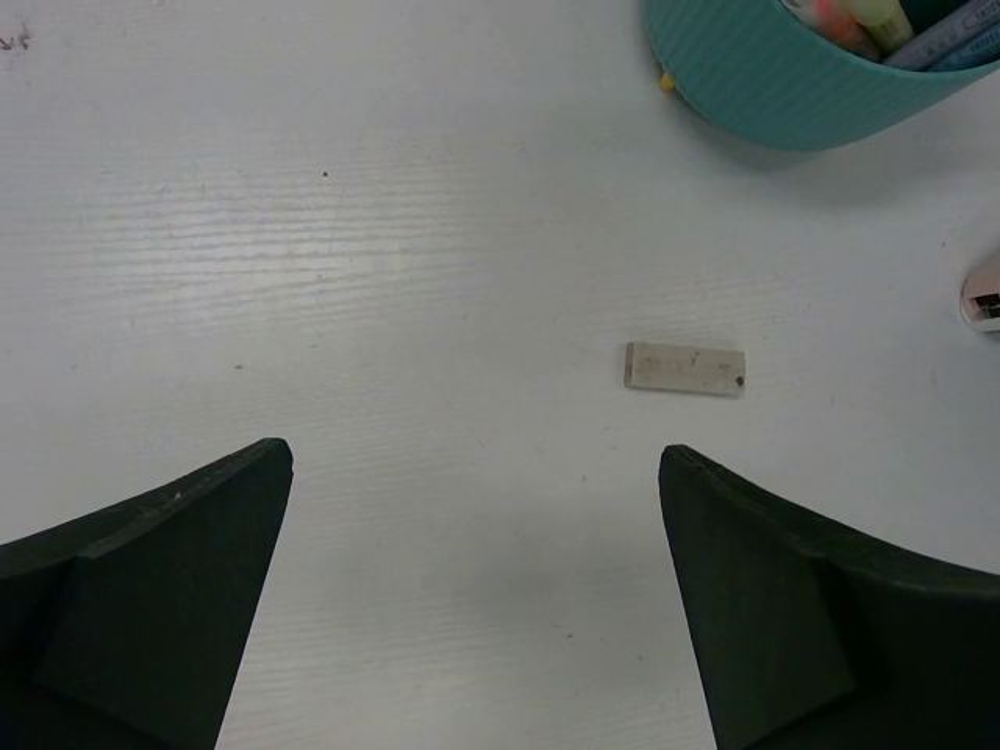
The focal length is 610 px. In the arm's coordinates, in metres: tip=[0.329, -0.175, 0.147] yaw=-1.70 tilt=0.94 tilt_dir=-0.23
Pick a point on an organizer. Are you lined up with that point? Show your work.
Organizer: at (758, 74)
Where the gripper would land if it went straight down: (444, 435)
Offset right in the picture ≈ 0.112 m
Offset up in the picture ≈ 0.136 m
Picture right, in the arm's axes = (cos(yaw), sin(yaw)) = (cos(-1.70), sin(-1.70)) = (-0.129, -0.992)
Picture up, in the arm's axes = (-sin(yaw), cos(yaw)) = (0.992, -0.129)
Move = offset right × picture right + offset up × picture up = 0.112 × (-0.129, -0.992) + 0.136 × (0.992, -0.129) = (0.120, -0.129) m
Goal = tip + move = (0.329, -0.175) + (0.120, -0.129) = (0.449, -0.304) m
Distance to move = √(0.120² + (-0.129)²) = 0.176 m
Lined up (within 0.02 m)? 0.176 ≥ 0.02, so no
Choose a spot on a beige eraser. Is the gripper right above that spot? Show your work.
Beige eraser: at (653, 366)
Where the gripper would land if it went straight down: (444, 435)
Offset right in the picture ≈ 0.094 m
Offset up in the picture ≈ 0.031 m
Picture right, in the arm's axes = (cos(yaw), sin(yaw)) = (cos(-1.70), sin(-1.70)) = (-0.129, -0.992)
Picture up, in the arm's axes = (-sin(yaw), cos(yaw)) = (0.992, -0.129)
Move = offset right × picture right + offset up × picture up = 0.094 × (-0.129, -0.992) + 0.031 × (0.992, -0.129) = (0.019, -0.097) m
Goal = tip + move = (0.329, -0.175) + (0.019, -0.097) = (0.348, -0.272) m
Distance to move = √(0.019² + (-0.097)²) = 0.099 m
Lined up (within 0.02 m)? 0.099 ≥ 0.02, so no
